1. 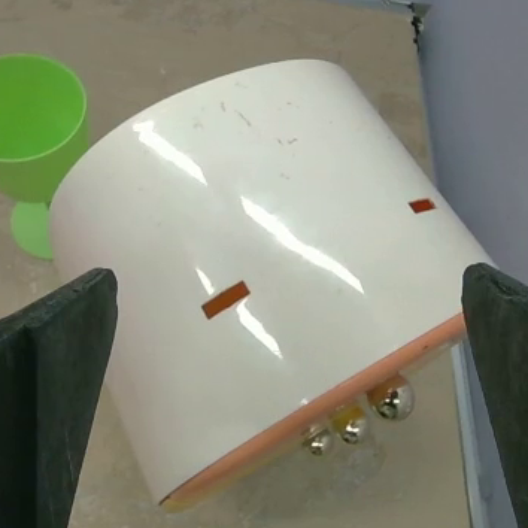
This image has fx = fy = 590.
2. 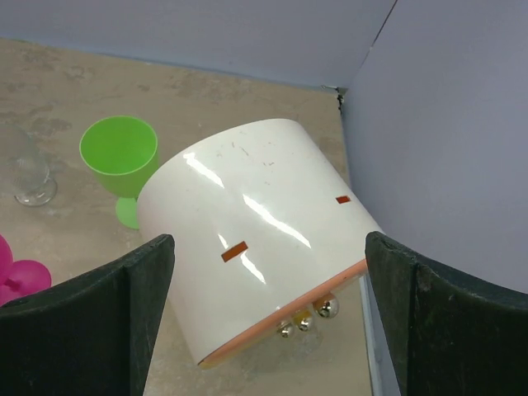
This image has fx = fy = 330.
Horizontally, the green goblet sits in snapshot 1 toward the left.
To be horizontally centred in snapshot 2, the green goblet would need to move right.
